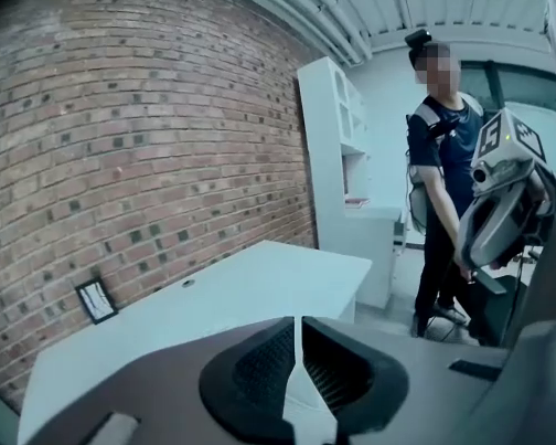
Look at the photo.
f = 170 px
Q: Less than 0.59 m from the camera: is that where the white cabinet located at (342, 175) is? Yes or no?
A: no
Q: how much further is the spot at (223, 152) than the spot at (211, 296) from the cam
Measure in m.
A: 0.277
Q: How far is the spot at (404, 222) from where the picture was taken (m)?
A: 0.924
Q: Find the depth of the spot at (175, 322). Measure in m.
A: 0.405
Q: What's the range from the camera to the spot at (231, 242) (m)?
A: 0.847
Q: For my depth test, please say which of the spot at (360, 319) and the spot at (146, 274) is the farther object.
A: spot at (360, 319)
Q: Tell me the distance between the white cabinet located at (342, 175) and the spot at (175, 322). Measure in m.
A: 1.181
